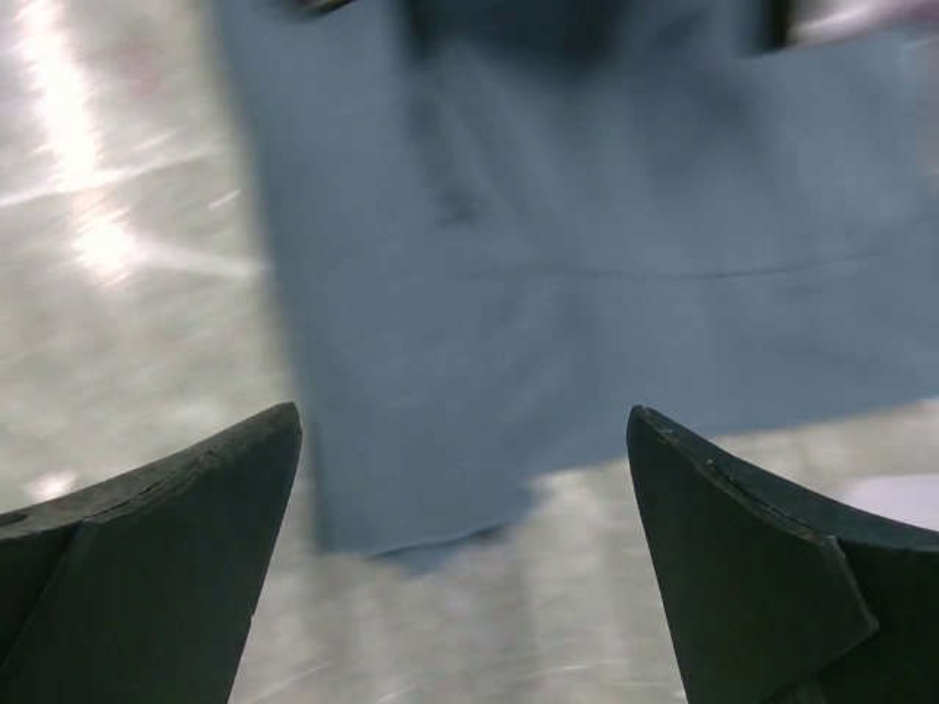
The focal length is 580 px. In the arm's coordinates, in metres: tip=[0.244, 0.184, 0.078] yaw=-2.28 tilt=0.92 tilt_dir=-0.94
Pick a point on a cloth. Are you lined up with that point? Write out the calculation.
Cloth: at (552, 219)
Where the gripper would land if it went straight down: (416, 401)
Offset right in the picture: about 0.054 m
Offset up in the picture: about 0.071 m
Picture right, in the arm's axes = (cos(yaw), sin(yaw)) = (cos(-2.28), sin(-2.28)) = (-0.651, -0.759)
Picture up, in the arm's axes = (-sin(yaw), cos(yaw)) = (0.759, -0.651)
Move = offset right * picture right + offset up * picture up = 0.054 * (-0.651, -0.759) + 0.071 * (0.759, -0.651) = (0.019, -0.087) m
New position = tip + move = (0.244, 0.184) + (0.019, -0.087) = (0.263, 0.097) m
Length of the move = sqrt(0.019^2 + (-0.087)^2) = 0.089 m
Lined up (within 0.02 m)? 0.089 >= 0.02, so no
